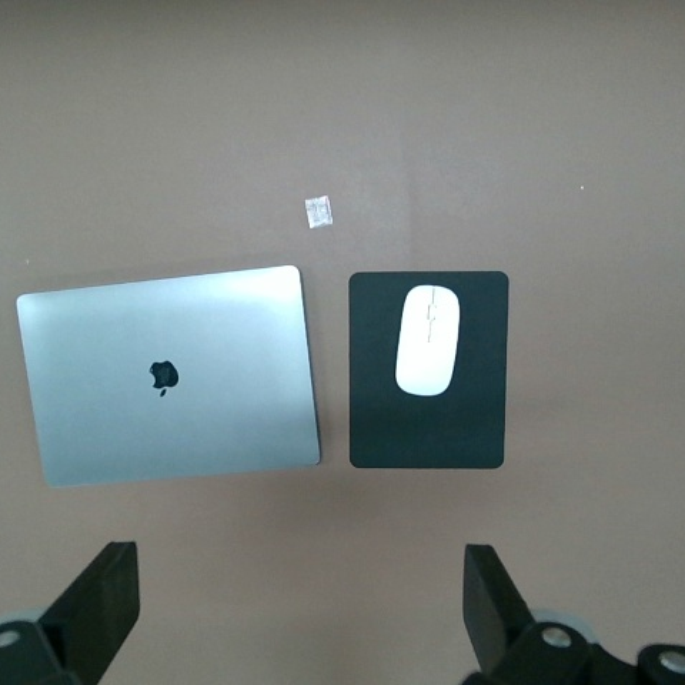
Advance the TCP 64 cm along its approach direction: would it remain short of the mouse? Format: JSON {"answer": false}
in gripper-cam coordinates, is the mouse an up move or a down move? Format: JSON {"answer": "up"}
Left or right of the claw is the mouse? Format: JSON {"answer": "right"}
